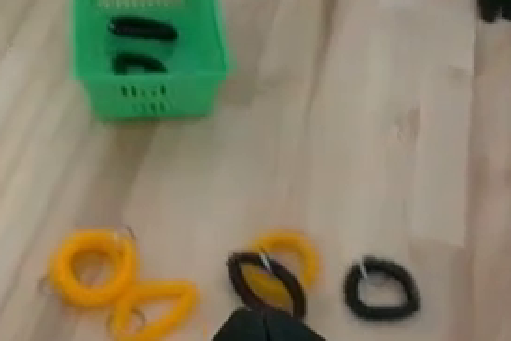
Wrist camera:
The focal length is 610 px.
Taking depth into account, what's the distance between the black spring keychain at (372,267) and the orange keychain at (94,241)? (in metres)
0.191 metres.
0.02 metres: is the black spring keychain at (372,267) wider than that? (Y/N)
Y.
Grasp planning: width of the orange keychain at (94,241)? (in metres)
0.056 metres.
